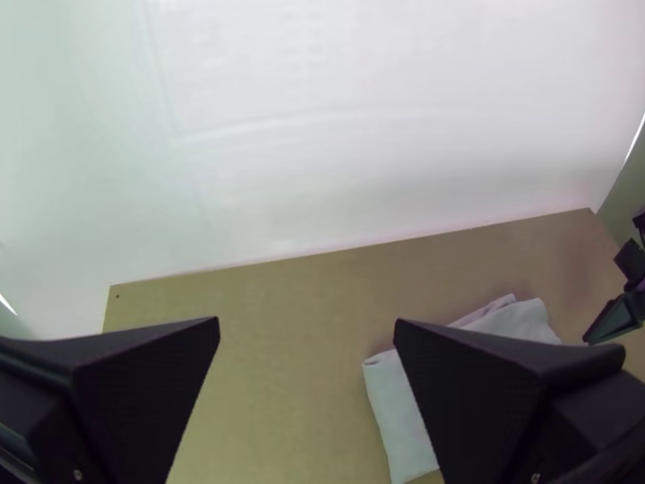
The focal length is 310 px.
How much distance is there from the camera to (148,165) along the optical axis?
363 mm

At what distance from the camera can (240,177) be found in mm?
423

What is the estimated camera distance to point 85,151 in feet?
1.028

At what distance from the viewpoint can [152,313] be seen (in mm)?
455

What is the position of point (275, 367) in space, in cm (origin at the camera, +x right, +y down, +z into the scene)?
(-6.5, 17.7, 40.7)

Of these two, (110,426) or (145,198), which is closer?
(110,426)

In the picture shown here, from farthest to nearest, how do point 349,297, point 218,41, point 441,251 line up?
point 441,251, point 349,297, point 218,41

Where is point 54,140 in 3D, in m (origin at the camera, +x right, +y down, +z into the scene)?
(-0.356, -0.139, 0.280)

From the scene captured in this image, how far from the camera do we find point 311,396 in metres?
0.381

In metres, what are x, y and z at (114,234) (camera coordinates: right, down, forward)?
(-0.343, -0.014, 0.429)

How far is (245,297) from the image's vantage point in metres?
0.484

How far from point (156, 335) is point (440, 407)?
77 millimetres

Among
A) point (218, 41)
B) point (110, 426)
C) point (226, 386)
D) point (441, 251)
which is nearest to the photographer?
point (110, 426)

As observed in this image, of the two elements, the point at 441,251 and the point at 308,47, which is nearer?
the point at 308,47

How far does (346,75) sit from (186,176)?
252 millimetres

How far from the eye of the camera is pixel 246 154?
39.7cm

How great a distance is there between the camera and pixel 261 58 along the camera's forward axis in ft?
1.001

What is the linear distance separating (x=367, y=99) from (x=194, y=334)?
0.378 meters

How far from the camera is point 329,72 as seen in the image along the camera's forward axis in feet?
1.107

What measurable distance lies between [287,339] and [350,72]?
37.6 centimetres

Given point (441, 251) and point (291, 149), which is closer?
point (291, 149)

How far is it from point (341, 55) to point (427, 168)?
0.804 ft

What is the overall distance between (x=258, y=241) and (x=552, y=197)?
0.735 m
